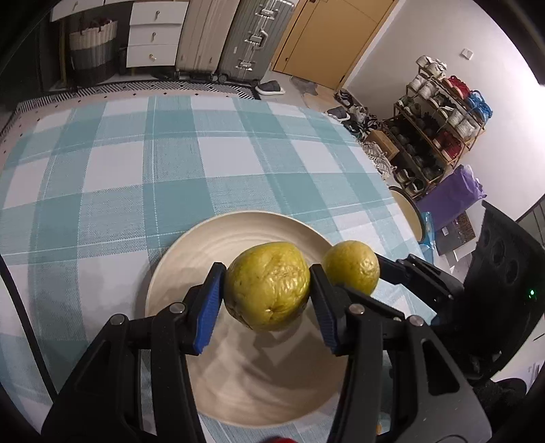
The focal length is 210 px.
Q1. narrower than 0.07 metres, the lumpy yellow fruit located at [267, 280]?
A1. yes

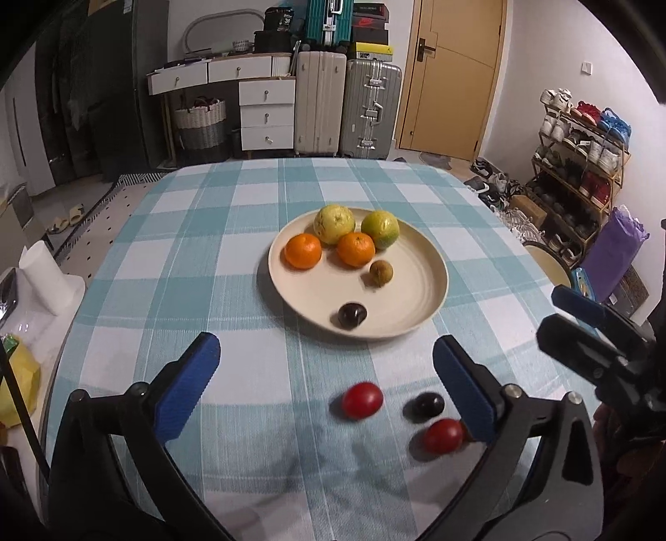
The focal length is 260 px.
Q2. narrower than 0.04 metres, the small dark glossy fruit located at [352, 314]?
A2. yes

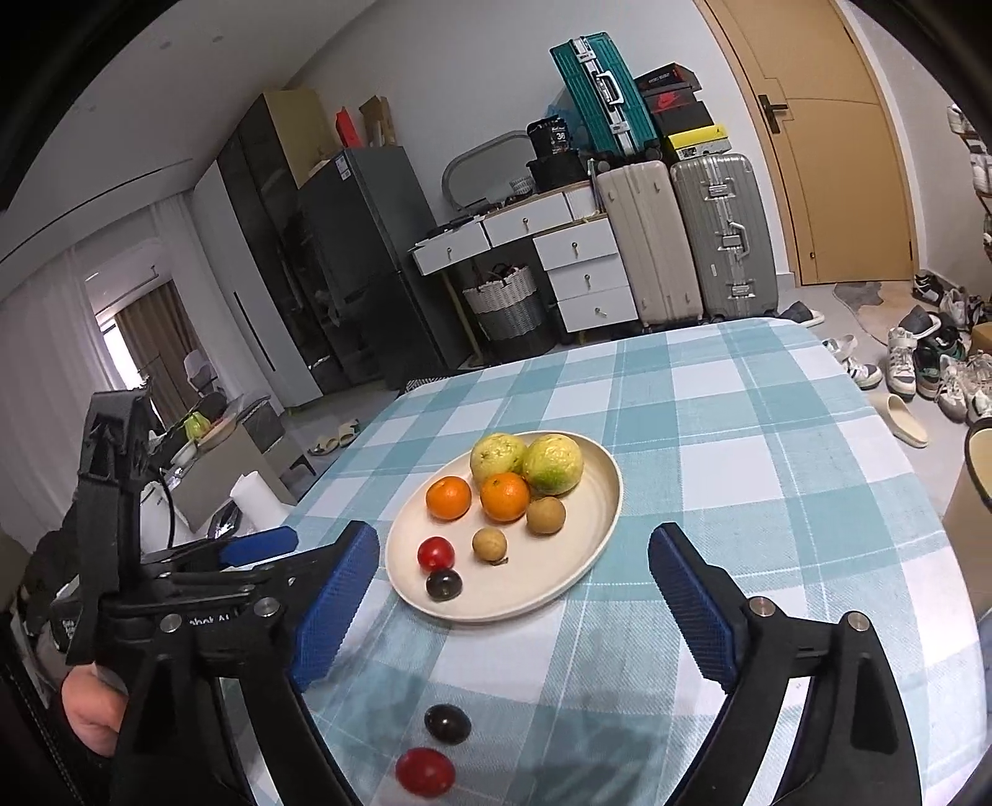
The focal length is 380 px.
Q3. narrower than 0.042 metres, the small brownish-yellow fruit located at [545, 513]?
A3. yes

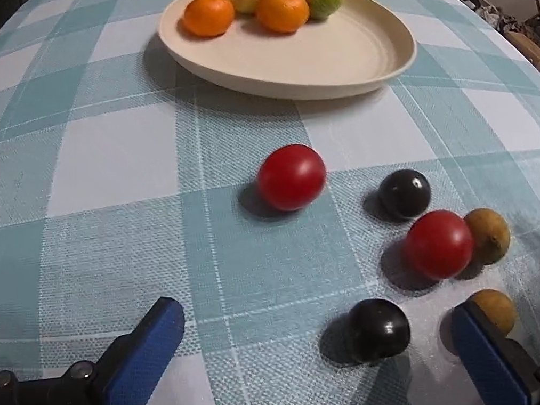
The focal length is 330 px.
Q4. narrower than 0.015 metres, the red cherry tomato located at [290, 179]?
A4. no

